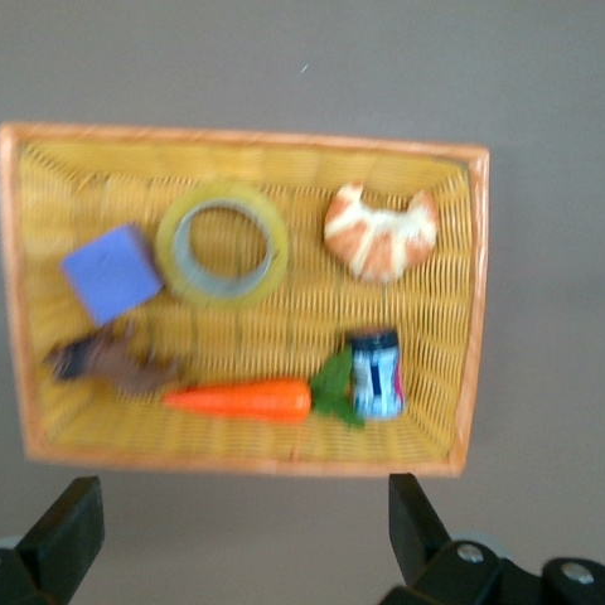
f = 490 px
Input: A vertical line starts at the photo's centre and slides sideways. To cross the tape roll before reaching a side edge, which way should it slide, right or left?
Output: left
Input: From the camera's view, the tape roll is on which side of the croissant: left or right?
Output: left
Input: From the camera's view, to sweep the croissant away from the gripper, do you sweep to the right?
Output: yes
